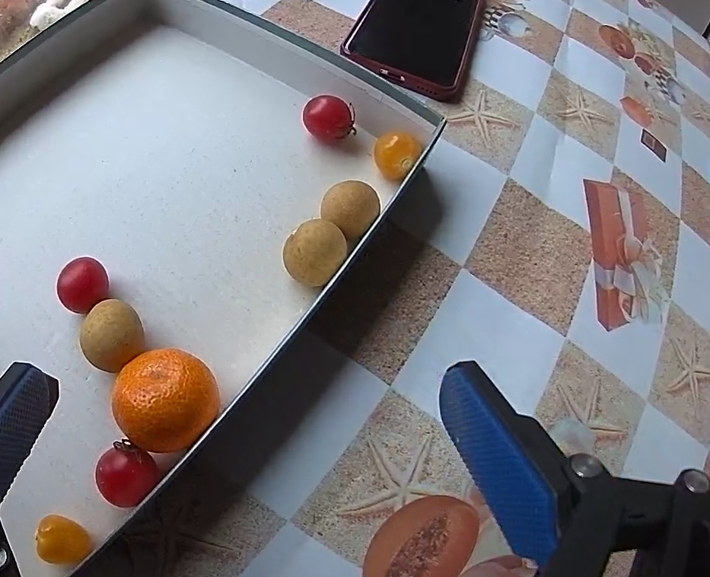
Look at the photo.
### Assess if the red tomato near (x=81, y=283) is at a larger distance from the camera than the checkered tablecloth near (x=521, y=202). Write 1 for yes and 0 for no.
0

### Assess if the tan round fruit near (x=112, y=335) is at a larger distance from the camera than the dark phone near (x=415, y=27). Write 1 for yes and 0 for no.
0

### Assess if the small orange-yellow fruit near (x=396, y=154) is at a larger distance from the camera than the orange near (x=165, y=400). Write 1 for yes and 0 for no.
1

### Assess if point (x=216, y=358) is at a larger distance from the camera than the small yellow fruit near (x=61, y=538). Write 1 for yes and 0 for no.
1

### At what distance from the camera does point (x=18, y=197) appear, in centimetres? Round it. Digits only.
18

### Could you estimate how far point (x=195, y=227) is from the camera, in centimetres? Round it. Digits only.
20

